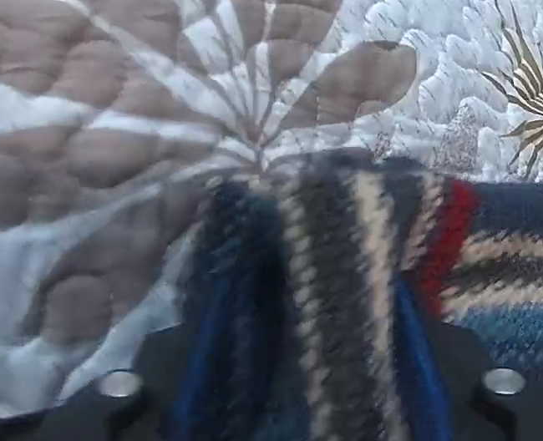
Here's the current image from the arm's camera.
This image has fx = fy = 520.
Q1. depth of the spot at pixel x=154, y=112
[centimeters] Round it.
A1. 14 centimeters

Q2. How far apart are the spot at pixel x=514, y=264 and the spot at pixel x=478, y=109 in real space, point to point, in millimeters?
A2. 97 millimeters

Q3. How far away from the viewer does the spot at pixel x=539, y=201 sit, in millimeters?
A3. 155 millimeters

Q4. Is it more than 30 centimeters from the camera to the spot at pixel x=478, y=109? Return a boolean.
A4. False

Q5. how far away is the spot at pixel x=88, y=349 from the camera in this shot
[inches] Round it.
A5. 5 inches

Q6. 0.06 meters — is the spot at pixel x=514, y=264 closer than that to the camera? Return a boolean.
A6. False

